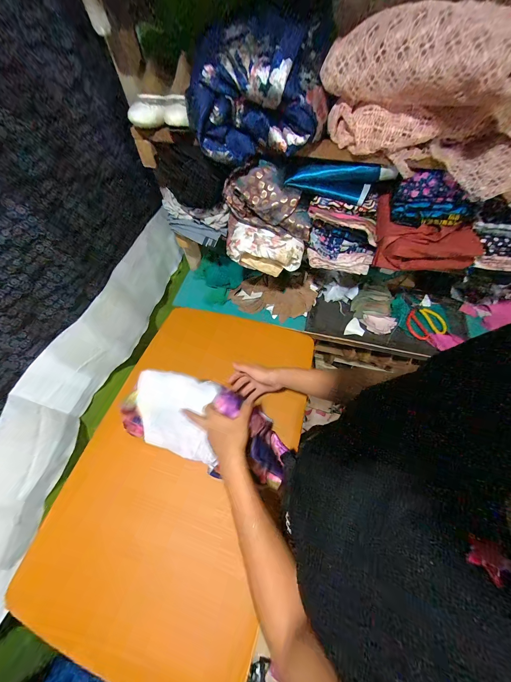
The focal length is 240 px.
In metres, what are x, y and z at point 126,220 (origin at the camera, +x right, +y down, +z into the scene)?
(-0.364, -0.340, 0.689)

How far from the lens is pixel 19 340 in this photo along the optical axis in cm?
51.0

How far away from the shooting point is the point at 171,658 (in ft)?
1.36

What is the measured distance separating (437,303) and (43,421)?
1.25m

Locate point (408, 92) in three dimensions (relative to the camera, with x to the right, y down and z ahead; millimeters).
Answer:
(253, -411, 403)

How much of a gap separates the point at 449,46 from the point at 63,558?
106.1cm

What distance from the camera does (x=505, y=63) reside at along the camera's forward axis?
1.026 ft

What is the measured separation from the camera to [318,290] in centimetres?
91.4

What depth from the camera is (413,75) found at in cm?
38.3

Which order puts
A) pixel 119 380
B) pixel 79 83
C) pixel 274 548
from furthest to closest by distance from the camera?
pixel 119 380, pixel 79 83, pixel 274 548

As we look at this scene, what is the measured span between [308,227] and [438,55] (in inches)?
12.54

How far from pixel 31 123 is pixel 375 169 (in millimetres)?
685

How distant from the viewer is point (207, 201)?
2.169ft

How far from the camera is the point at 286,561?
29.3cm

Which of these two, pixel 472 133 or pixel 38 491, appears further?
pixel 38 491

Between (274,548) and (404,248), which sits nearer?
(274,548)

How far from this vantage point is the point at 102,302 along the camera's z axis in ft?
2.41

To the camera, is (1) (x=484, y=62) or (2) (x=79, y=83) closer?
(1) (x=484, y=62)

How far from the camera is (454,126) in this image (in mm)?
449

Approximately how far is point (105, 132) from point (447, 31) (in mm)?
680

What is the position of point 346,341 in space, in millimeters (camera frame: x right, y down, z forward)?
(318, 1, 851)

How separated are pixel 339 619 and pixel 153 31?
1.02m

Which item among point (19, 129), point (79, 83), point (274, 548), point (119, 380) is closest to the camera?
point (274, 548)
